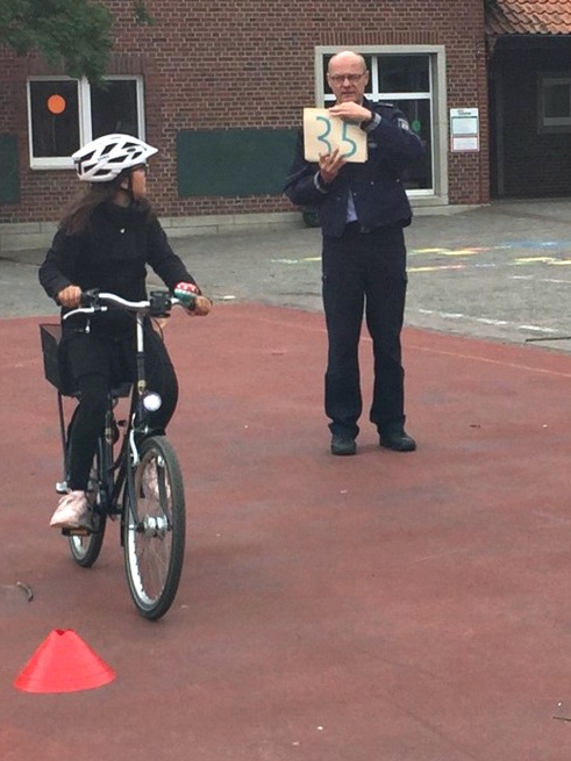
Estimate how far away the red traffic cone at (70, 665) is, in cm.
537.1
